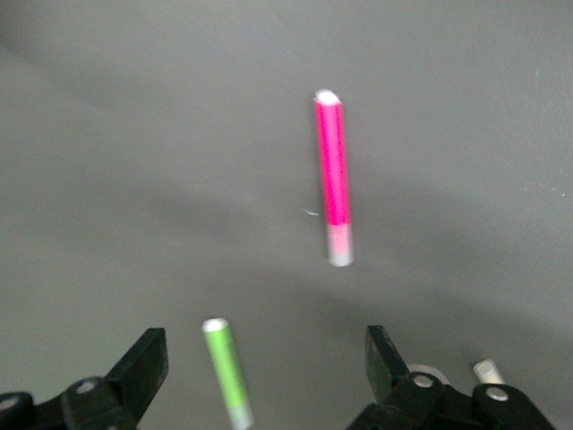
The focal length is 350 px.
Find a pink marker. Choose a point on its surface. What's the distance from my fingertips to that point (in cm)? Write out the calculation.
Where the fingertips would meet: at (267, 350), depth ≈ 16.4 cm
Pink marker: at (333, 175), depth ≈ 25.6 cm
Ahead = object depth - fingertip depth = 25.6 - 16.4 = 9.2 cm
Right of the fingertips ≈ 4.3 cm
Down from the fingertips ≈ -9.4 cm
Total distance = √(ahead² + right² + down²) = √(9.2² + 4.3² + (-9.4)²) = 13.8 cm
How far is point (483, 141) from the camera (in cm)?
24.4
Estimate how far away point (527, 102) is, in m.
0.232
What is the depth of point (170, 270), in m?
0.312
